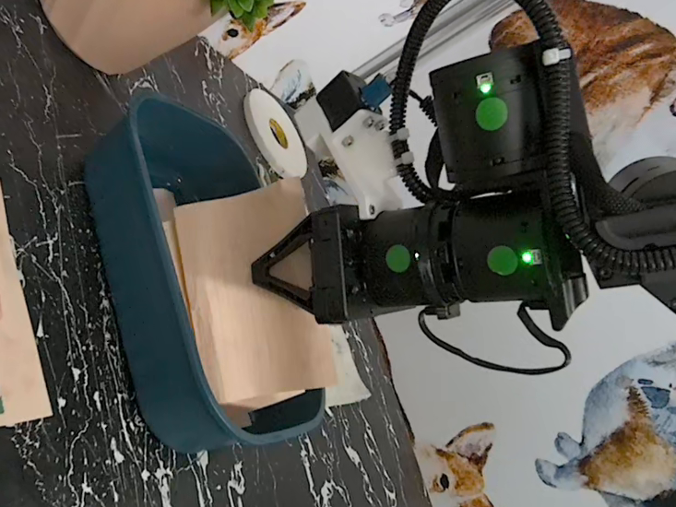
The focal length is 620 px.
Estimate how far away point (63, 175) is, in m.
0.427
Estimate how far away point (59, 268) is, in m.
0.388
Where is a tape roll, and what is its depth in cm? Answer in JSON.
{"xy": [274, 128], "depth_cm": 79.8}
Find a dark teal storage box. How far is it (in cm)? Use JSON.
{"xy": [175, 151], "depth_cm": 50.6}
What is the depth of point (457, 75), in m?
0.308
